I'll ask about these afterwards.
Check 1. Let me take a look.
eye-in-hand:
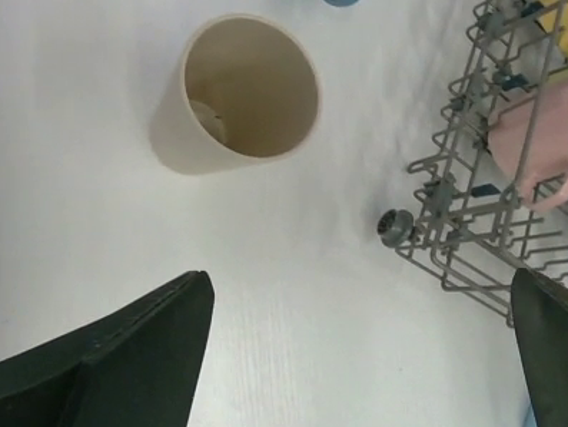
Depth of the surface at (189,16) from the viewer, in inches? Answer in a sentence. Measured from the camera, the surface at (189,16) is 17.7 in away.
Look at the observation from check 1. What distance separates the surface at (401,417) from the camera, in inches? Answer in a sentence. The camera sees the surface at (401,417) at a depth of 19.3 in.
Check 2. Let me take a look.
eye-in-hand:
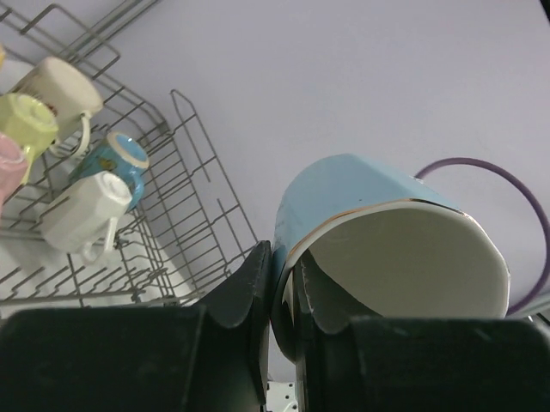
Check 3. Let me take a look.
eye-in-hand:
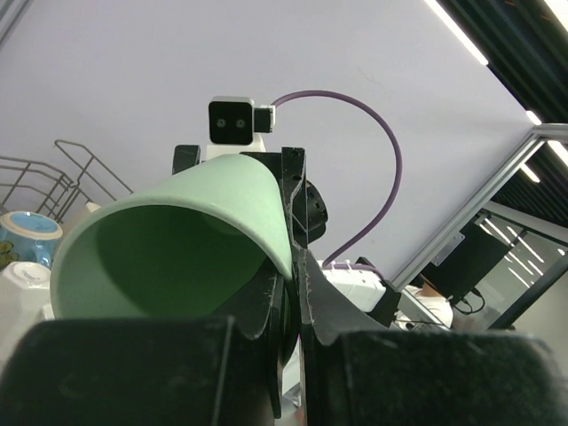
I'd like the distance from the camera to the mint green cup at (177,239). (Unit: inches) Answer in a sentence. The camera is separated from the mint green cup at (177,239) by 7.5 in.
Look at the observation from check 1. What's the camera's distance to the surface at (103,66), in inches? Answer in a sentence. From the lens, the surface at (103,66) is about 16.5 in away.
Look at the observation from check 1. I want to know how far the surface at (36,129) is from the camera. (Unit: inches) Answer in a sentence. The range from the camera to the surface at (36,129) is 15.5 in.
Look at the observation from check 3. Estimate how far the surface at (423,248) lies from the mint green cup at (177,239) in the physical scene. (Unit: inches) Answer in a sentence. The distance separating the mint green cup at (177,239) and the surface at (423,248) is roughly 33.3 in.
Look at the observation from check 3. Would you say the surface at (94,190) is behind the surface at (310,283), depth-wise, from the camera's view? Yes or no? yes
